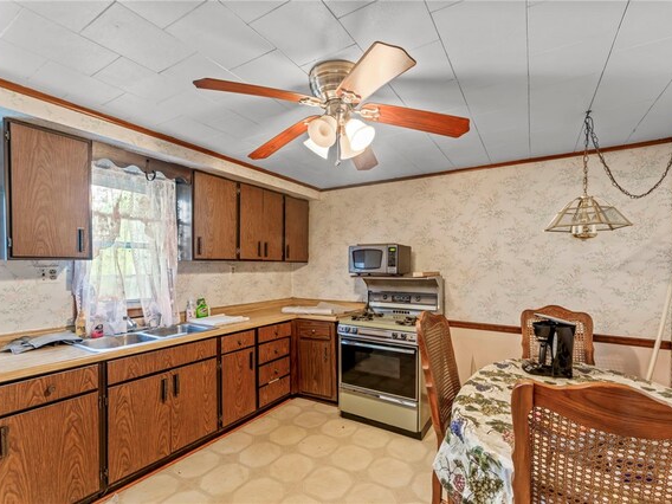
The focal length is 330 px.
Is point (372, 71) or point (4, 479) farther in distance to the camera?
point (4, 479)

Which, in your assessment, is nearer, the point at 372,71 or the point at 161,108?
the point at 372,71

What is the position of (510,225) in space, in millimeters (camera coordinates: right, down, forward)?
(1619, -245, 2993)

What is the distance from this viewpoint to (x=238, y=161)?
10.1 feet

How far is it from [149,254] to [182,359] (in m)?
0.93

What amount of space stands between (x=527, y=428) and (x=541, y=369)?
44.5 inches

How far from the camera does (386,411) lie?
2.78 metres

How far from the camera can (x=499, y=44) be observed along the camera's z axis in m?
1.37

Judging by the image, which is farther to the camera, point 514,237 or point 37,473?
point 514,237

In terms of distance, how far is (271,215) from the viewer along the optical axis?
12.0ft

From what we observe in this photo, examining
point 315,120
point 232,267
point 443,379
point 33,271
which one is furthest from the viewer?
point 232,267

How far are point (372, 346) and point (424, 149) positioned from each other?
5.68 feet

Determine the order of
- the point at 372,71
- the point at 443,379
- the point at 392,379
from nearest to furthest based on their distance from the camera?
the point at 372,71, the point at 443,379, the point at 392,379

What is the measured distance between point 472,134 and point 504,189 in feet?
3.01

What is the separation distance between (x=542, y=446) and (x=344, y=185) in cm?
331

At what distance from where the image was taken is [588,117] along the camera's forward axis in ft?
6.74

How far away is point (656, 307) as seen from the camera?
2427 mm

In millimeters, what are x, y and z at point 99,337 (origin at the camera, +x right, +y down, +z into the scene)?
(-1662, 606, 2360)

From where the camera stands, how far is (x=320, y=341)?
3293 mm

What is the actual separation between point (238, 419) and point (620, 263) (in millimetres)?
3372

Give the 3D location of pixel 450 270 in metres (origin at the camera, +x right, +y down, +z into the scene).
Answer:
(1.16, 0.19, 3.29)

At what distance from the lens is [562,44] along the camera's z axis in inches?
53.3

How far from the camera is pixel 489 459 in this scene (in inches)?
44.1
